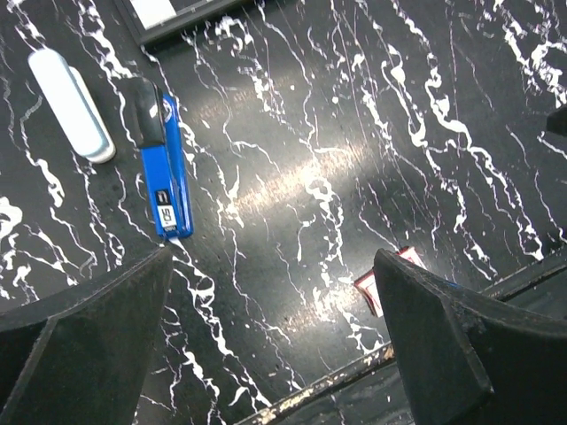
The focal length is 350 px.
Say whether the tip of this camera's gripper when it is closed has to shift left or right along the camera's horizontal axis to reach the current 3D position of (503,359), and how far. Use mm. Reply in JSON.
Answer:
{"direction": "right", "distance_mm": 46}

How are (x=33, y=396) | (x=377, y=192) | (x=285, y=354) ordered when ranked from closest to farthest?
(x=33, y=396)
(x=285, y=354)
(x=377, y=192)

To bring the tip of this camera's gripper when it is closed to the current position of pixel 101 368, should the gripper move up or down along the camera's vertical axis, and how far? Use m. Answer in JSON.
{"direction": "down", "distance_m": 0.022}

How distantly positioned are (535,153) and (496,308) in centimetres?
39.9

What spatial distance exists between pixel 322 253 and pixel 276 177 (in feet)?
0.307

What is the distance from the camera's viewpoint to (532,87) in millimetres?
398

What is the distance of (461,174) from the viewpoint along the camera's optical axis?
38.1 centimetres

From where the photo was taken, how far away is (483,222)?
377mm

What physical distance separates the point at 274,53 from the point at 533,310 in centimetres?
40.0

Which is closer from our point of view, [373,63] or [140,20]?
[140,20]

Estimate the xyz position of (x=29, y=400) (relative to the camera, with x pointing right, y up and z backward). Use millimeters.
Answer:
(-48, -36, -67)

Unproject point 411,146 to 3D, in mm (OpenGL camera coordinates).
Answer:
(148, 76, -381)

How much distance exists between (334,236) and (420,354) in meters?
0.263

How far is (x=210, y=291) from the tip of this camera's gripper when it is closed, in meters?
0.221

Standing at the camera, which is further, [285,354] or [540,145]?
[540,145]

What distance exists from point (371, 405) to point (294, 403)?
79 millimetres

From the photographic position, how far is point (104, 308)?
91mm

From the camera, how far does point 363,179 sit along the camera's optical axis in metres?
0.374

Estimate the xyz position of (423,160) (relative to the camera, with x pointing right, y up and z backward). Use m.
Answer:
(0.162, 0.060, -0.380)

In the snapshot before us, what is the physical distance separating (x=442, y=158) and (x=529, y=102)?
12.8cm

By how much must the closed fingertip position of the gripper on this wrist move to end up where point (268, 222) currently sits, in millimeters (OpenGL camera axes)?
(-7, 11, -214)

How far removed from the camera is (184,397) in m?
0.339

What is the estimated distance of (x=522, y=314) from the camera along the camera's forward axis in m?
0.080

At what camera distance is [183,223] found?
0.338m

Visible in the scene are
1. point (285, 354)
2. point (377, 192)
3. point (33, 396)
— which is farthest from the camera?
point (377, 192)

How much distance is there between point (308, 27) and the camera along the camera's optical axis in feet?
1.274
